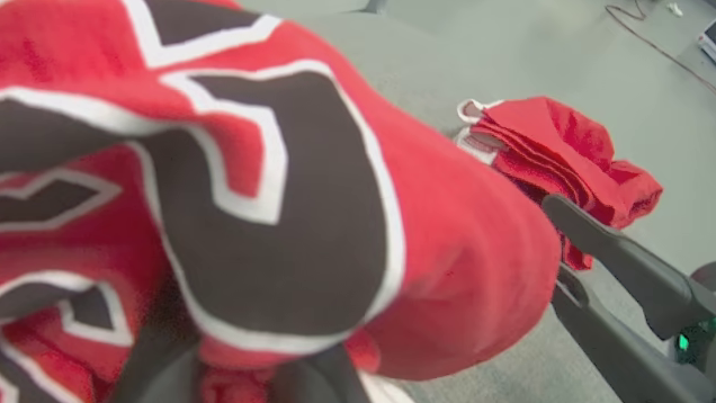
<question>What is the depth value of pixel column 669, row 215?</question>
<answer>1563 millimeters.</answer>
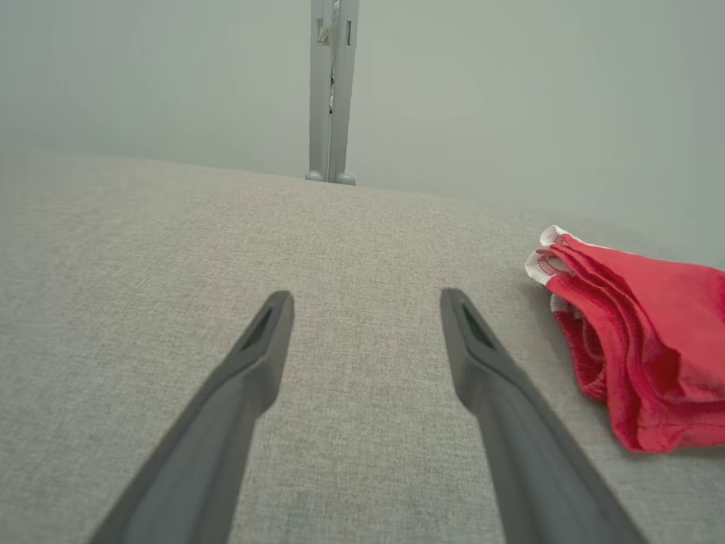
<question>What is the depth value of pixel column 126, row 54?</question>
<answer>606 millimeters.</answer>
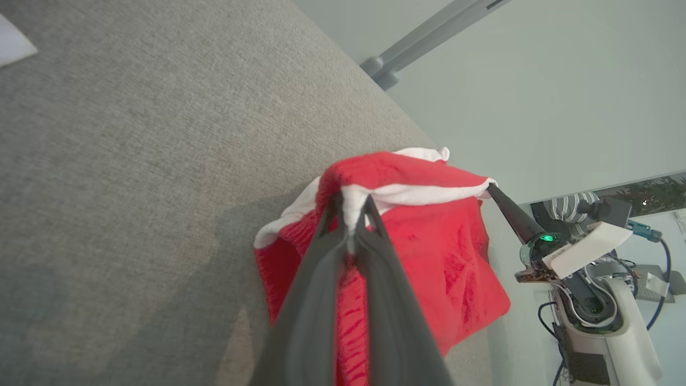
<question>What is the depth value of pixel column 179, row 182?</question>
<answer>115 millimeters.</answer>
